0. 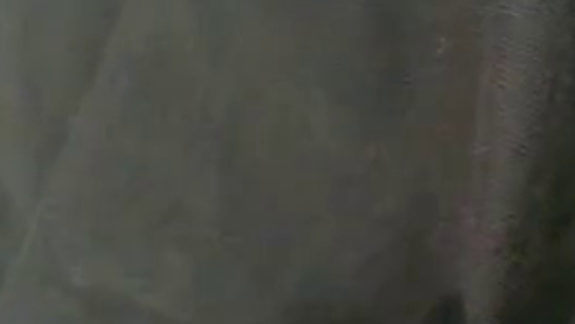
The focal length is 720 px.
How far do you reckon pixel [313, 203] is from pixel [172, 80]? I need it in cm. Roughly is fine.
4
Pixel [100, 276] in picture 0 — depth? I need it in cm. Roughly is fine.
15
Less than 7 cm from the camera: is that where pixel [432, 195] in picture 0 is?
nope
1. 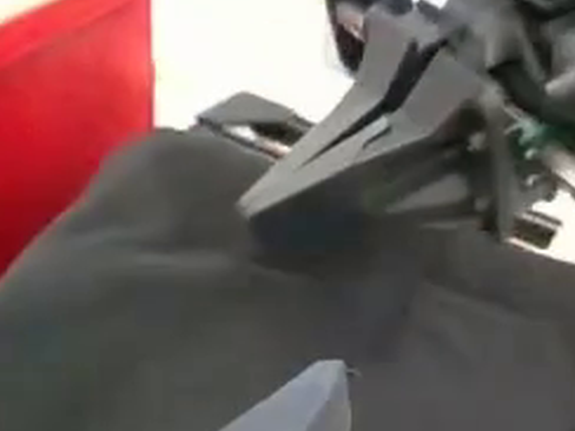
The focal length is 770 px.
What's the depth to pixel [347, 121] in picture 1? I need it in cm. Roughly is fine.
25
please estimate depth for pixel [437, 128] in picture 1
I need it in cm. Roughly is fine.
22
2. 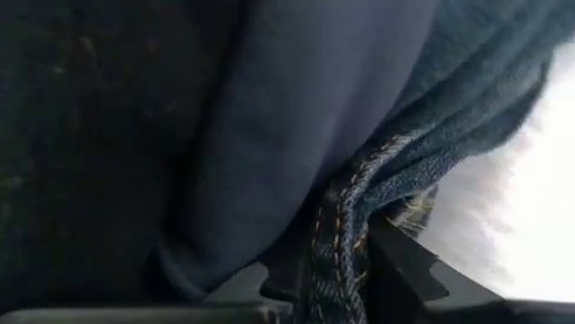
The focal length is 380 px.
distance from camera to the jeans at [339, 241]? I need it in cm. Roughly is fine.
8
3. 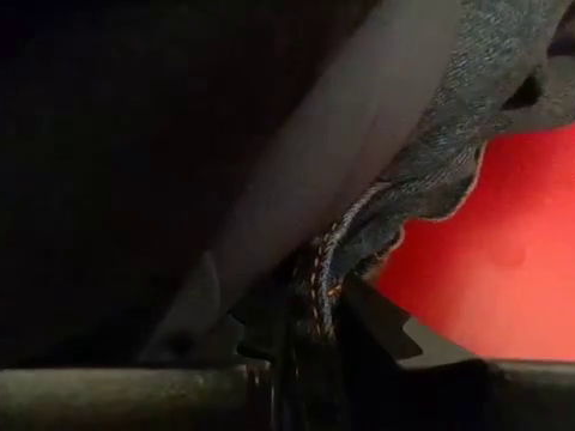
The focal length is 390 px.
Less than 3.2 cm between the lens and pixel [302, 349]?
nope
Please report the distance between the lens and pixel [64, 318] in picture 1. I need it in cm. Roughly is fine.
26
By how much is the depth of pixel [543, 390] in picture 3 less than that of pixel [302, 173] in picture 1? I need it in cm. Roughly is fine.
20
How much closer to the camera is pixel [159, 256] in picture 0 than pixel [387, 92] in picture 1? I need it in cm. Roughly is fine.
10
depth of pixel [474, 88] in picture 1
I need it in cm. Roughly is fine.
23
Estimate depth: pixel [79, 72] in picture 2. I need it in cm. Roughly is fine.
7
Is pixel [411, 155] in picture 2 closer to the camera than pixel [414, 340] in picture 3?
nope
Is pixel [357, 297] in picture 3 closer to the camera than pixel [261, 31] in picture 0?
yep
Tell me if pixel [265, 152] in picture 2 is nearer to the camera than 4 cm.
nope
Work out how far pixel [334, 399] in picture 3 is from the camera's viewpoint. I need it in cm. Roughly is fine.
8
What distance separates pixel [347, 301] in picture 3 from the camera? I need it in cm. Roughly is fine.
8
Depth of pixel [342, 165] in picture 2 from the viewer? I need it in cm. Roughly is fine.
9
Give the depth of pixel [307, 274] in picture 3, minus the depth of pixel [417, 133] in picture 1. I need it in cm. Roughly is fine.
-14
